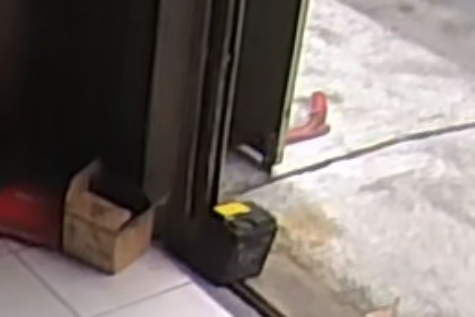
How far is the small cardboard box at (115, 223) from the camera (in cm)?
179.9
